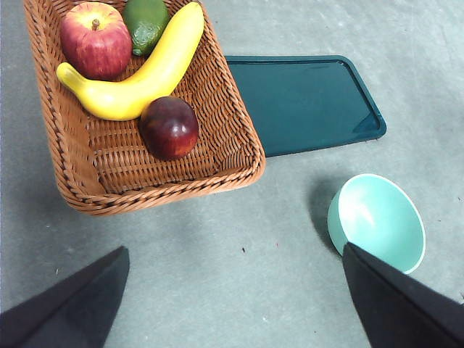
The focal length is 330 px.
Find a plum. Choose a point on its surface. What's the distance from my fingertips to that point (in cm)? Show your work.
Where the fingertips would meet: pixel (240, 253), depth ≈ 12.3 cm
Plum: pixel (168, 128), depth ≈ 31.9 cm
Ahead = object depth − fingertip depth = 31.9 − 12.3 = 19.6 cm
Right of the fingertips ≈ -6.8 cm
Down from the fingertips ≈ -7.4 cm
Total distance = √(ahead² + right² + down²) = √(19.6² + (-6.8)² + (-7.4)²) = 22.0 cm
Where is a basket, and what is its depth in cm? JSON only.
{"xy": [239, 155], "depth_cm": 36.3}
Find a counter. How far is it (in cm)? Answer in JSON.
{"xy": [218, 240], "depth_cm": 35.9}
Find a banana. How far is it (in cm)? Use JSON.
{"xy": [146, 72], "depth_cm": 35.2}
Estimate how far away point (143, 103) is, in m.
0.343
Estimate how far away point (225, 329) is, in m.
0.323
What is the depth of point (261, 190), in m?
0.408
